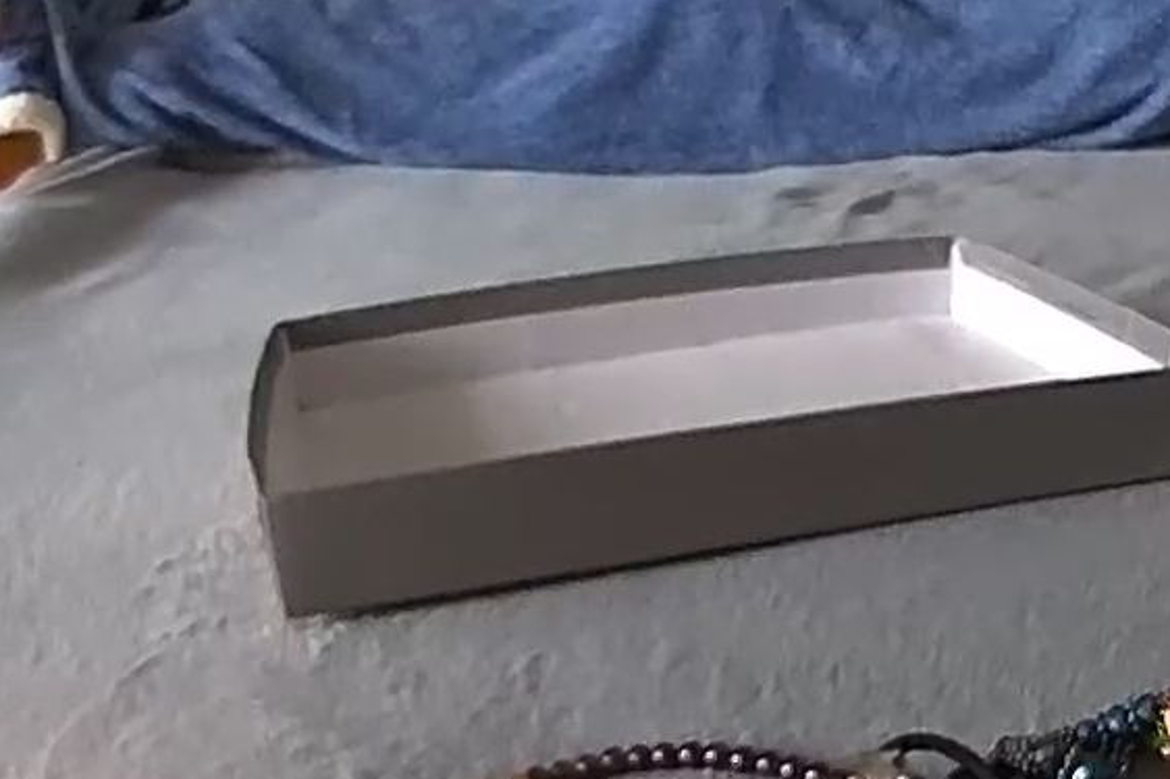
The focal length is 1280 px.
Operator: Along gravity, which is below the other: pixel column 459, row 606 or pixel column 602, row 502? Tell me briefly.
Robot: Pixel column 459, row 606 is lower.
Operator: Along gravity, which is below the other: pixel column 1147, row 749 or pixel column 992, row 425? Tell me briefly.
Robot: Pixel column 1147, row 749 is lower.
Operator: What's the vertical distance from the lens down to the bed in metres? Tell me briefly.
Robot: It's 0.157 meters up.
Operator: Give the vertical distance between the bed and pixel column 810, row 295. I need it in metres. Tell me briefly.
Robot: It's 0.016 meters up.
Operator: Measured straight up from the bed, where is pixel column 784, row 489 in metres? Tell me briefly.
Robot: Its height is 0.016 meters.
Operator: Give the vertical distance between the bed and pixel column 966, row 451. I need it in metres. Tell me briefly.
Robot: It's 0.020 meters up.
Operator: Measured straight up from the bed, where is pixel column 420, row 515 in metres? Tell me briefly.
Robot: Its height is 0.025 meters.
